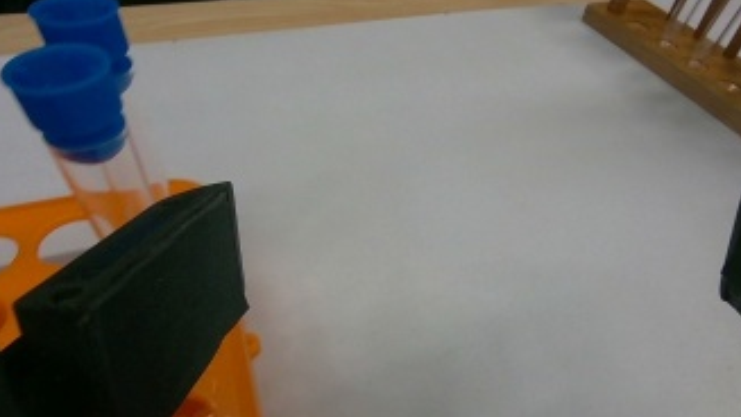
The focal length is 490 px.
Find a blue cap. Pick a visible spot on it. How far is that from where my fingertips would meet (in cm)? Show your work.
Where the fingertips would meet: pixel (479, 193), depth ≈ 11.2 cm
Blue cap: pixel (60, 78), depth ≈ 9.2 cm
Ahead = object depth - fingertip depth = 9.2 - 11.2 = -2.0 cm
Right of the fingertips ≈ -8.0 cm
Down from the fingertips ≈ -2.2 cm
Distance = √(ahead² + right² + down²) = √((-2.0)² + (-8.0)² + (-2.2)²) = 8.5 cm
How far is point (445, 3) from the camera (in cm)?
46.0
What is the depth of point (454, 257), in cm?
22.1
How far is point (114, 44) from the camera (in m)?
0.108
